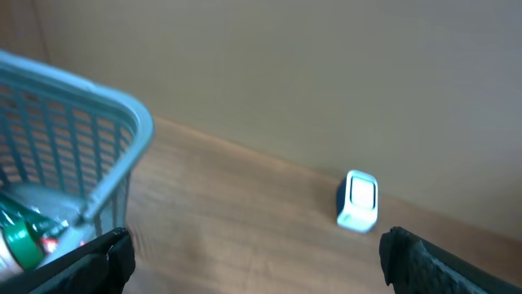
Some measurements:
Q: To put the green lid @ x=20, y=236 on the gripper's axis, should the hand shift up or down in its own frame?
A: Down.
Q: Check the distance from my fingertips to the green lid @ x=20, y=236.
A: ~0.446m.
